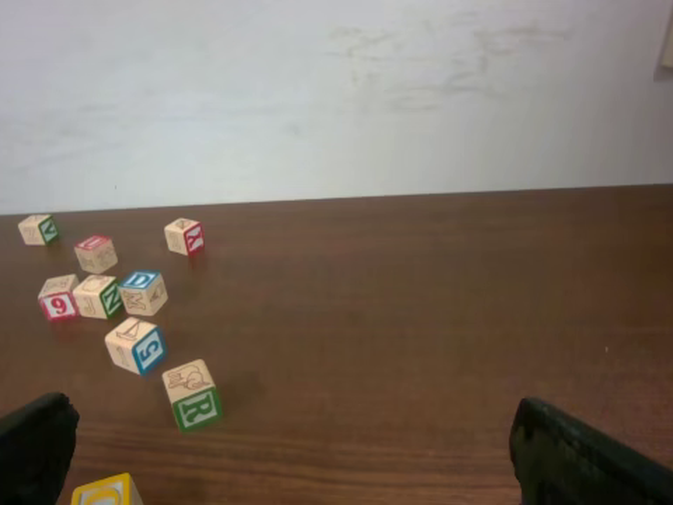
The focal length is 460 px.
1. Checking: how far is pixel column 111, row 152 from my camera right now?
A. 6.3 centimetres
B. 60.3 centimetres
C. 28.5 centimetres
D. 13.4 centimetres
B.
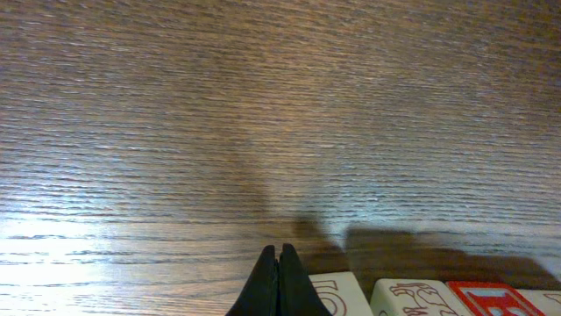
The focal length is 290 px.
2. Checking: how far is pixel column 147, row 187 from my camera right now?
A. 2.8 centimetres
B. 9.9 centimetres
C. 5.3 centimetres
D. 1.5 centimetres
B.
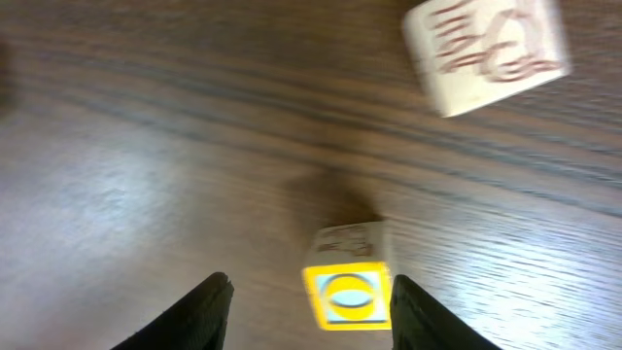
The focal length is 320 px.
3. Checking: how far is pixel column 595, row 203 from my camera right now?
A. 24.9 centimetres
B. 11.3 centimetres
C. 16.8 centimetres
B.
